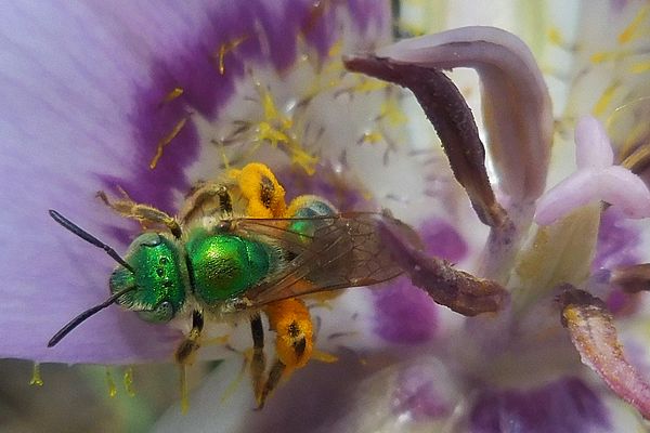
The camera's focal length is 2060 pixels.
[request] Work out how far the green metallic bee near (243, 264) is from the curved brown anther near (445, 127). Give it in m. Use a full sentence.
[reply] The green metallic bee near (243, 264) and the curved brown anther near (445, 127) sit about 0.007 m from each other.
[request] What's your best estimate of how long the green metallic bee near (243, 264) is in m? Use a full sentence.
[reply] At its longest, the green metallic bee near (243, 264) measures roughly 0.010 m.
